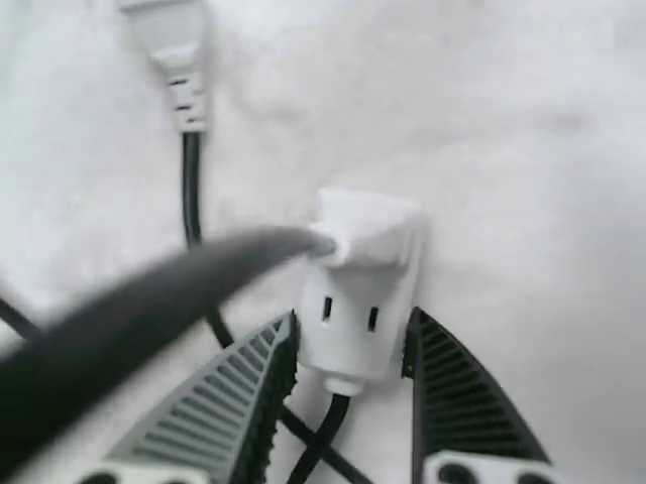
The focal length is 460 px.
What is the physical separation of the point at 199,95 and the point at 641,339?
13.1cm

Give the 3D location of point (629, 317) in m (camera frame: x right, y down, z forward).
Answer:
(0.080, 0.020, 0.117)

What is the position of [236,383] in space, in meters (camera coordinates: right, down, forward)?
(-0.017, 0.033, 0.102)

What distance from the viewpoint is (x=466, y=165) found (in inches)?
4.59

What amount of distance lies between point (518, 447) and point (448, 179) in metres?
0.063

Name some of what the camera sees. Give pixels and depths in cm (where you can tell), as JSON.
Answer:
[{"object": "white outlet socket", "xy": [354, 323], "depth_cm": 11.9}, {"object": "blurred dark cable", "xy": [151, 304]}, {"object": "loose white two-prong plug", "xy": [167, 50], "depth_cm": 12.3}]

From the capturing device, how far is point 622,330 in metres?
0.117

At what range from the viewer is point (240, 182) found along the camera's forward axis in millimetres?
127

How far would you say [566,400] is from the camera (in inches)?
4.83

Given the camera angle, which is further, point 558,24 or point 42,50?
point 42,50

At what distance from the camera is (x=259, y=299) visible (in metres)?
0.132

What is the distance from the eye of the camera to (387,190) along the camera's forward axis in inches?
4.76

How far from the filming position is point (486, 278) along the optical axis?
12.1cm

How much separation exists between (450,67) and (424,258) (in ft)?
0.159

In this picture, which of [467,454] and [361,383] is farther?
[361,383]

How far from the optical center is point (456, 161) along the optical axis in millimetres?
117

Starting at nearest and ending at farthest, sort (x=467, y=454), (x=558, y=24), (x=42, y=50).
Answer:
1. (x=467, y=454)
2. (x=558, y=24)
3. (x=42, y=50)

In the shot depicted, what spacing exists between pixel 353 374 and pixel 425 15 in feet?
0.300
